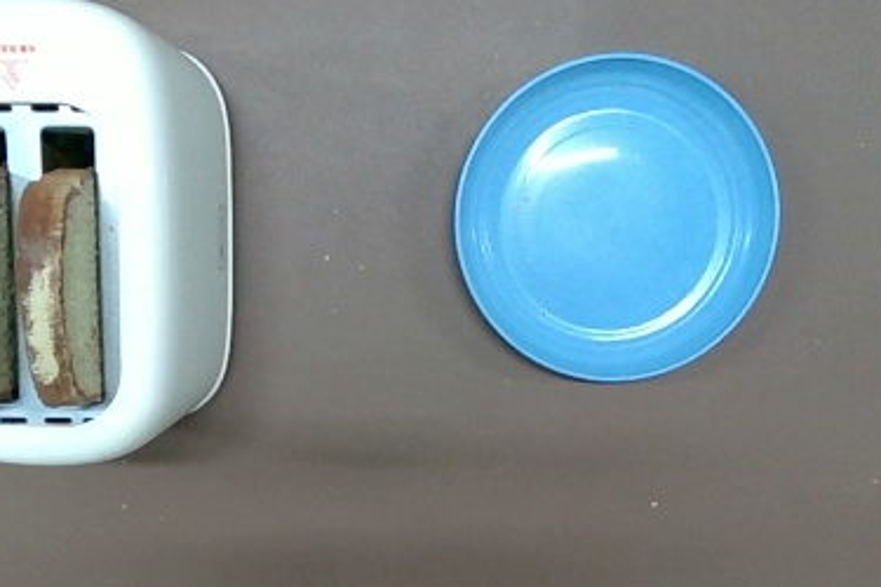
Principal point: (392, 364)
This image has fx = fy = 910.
(1) What translation vector, in centimetres, points from the camera to the white toaster? Axes: x right, y forward, z up.
Solution: -16.9, 40.8, 12.7
